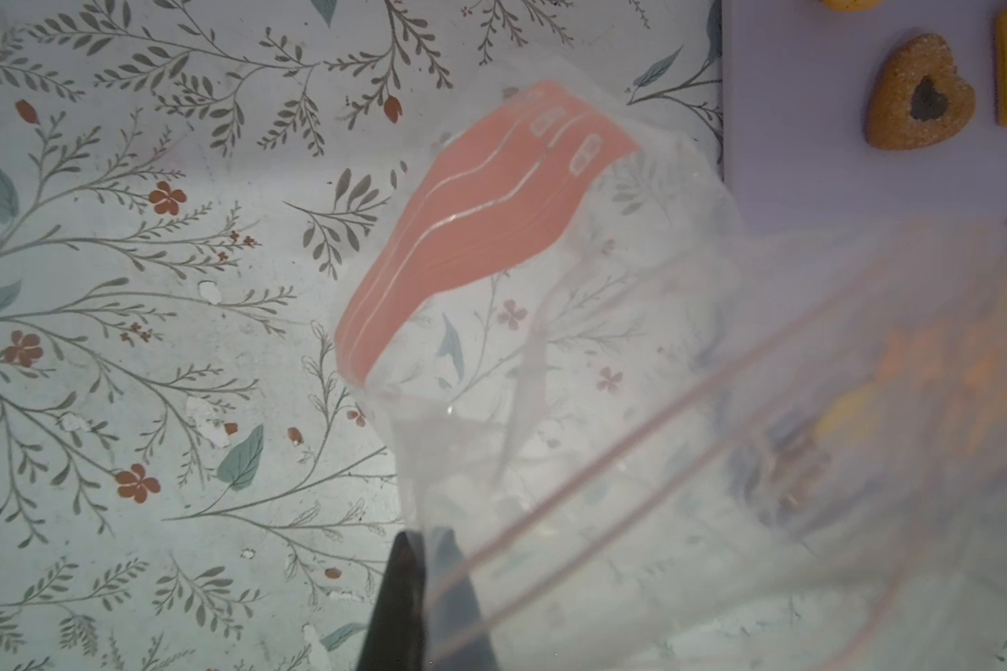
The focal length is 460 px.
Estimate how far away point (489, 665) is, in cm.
6.3
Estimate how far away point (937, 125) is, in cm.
22.0
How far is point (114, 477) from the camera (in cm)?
21.8
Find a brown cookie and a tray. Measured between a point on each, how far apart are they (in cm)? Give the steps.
Brown cookie: at (921, 108), depth ≈ 21.8 cm
Tray: at (783, 99), depth ≈ 22.0 cm
Difference in the image plane ≈ 6.4 cm
Depth difference = 22.0 − 21.8 = 0.2 cm
Total distance = √(difference in the image plane² + depth difference²) = √(6.4² + 0.2²) = 6.4 cm
